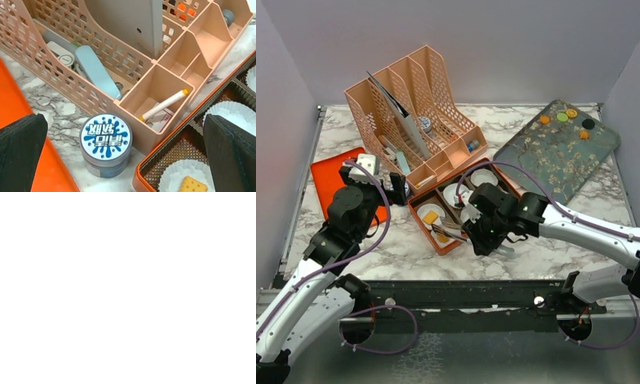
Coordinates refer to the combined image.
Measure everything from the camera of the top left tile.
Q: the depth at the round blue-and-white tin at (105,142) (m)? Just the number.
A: 0.341
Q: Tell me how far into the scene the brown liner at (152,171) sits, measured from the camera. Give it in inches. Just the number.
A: 15.2
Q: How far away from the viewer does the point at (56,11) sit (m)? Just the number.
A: 0.444
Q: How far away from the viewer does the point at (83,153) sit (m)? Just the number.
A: 0.346
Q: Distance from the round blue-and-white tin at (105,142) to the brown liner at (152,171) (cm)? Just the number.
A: 8.9
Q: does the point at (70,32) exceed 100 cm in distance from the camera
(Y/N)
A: N
